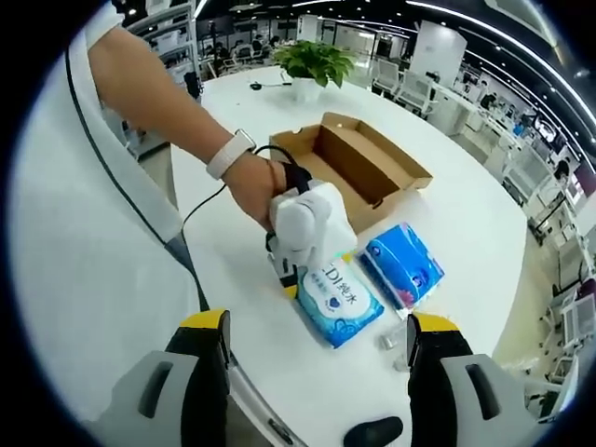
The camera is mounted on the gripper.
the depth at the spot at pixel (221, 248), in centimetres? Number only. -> 36.0
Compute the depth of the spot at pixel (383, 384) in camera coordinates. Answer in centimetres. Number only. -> 23.3
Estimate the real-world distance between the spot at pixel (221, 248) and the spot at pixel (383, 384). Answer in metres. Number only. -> 0.394
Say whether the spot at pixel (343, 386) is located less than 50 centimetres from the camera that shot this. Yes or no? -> Yes.
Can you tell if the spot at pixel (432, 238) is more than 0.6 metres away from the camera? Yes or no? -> No.
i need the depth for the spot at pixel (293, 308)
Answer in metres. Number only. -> 0.308
